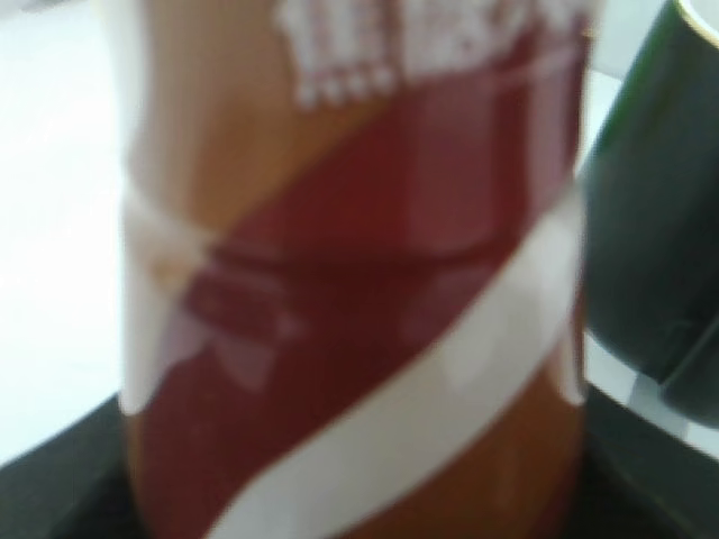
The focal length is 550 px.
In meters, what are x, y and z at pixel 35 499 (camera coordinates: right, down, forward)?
(-0.037, 0.028, 0.063)

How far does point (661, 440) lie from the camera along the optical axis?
75mm

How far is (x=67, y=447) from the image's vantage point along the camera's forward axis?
0.074 metres

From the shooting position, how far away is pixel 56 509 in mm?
60

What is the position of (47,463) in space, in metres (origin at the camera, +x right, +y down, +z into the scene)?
(-0.041, 0.028, 0.072)

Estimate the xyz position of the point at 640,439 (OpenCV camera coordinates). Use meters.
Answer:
(0.038, 0.026, 0.076)

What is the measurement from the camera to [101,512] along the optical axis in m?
0.062

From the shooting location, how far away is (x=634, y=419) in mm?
80

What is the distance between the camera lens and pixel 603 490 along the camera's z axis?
6.6 centimetres

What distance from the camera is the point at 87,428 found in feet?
0.257

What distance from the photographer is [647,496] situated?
6.2 cm

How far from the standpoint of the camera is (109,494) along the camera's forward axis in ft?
0.213
